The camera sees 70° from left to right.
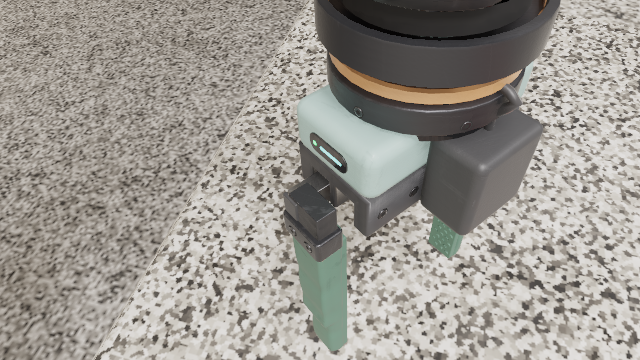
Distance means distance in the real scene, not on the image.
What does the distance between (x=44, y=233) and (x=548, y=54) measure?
5.040 ft

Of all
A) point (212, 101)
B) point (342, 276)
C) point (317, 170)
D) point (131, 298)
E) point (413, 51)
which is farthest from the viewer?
point (212, 101)

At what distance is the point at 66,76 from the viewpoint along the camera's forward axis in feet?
6.799

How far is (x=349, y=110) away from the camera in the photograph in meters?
0.144

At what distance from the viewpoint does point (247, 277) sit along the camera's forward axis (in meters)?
0.357

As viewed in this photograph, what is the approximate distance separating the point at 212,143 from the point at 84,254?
0.571 meters

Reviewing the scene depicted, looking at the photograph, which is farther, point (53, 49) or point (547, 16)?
point (53, 49)

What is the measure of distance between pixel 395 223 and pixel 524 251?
0.331 feet

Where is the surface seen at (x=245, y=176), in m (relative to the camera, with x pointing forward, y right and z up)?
(0.428, -0.070, 0.003)

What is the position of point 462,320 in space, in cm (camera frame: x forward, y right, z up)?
(32.2, 10.0, -9.9)

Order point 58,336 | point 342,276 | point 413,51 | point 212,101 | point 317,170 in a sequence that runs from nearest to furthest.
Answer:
point 413,51
point 317,170
point 342,276
point 58,336
point 212,101

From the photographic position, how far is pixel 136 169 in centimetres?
164.9

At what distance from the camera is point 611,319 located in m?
0.315

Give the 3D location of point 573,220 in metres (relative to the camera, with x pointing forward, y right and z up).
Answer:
(0.370, 0.205, -0.033)

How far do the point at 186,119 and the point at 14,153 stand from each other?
2.157 feet

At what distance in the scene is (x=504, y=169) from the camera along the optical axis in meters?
0.142

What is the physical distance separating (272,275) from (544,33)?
280 millimetres

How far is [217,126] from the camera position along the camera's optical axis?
1.772 metres

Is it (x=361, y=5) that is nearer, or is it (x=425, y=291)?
(x=361, y=5)

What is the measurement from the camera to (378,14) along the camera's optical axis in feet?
0.387

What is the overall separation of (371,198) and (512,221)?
0.877 feet

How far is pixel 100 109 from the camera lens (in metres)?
1.895

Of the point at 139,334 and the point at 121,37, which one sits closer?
the point at 139,334
